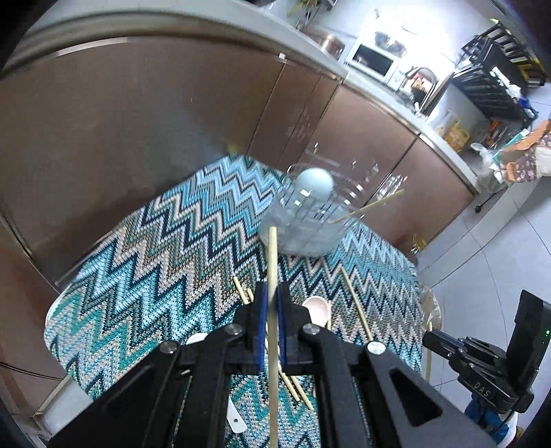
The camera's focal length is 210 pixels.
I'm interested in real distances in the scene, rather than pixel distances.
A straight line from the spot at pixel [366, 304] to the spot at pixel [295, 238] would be 187 millimetres long.
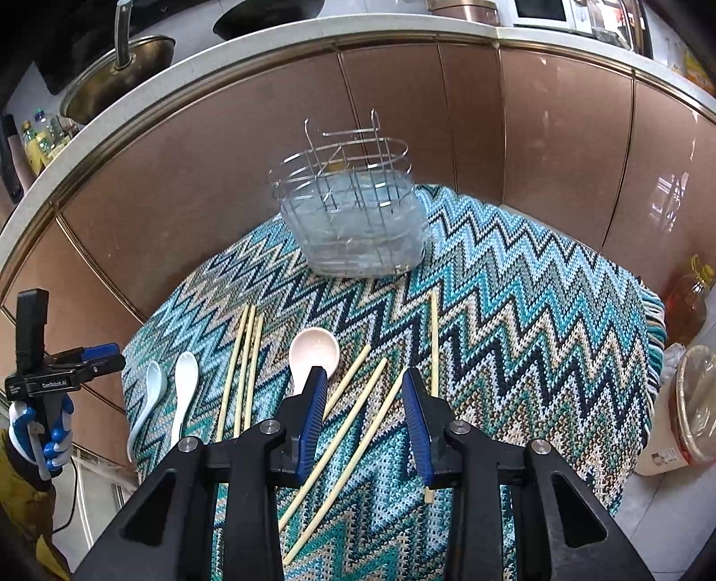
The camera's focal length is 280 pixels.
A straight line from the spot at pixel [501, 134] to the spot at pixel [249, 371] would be 1009 millimetres long.
